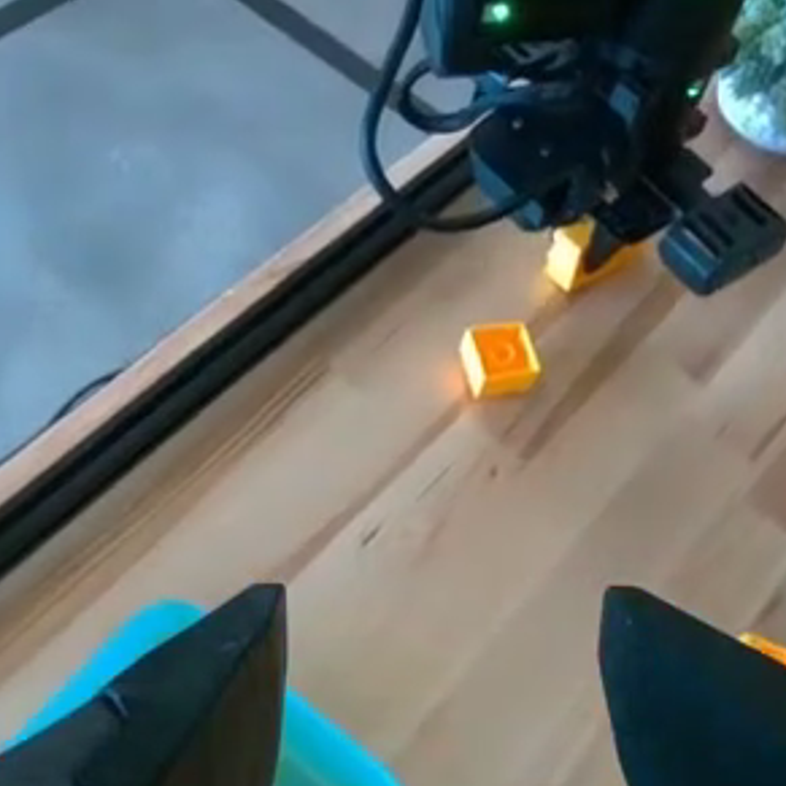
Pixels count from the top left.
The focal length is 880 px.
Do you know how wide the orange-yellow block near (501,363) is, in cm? 4.1 cm
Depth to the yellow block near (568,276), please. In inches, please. 20.1 in
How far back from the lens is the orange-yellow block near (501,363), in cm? 46.5 cm
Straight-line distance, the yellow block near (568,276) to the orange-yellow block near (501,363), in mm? 86 mm
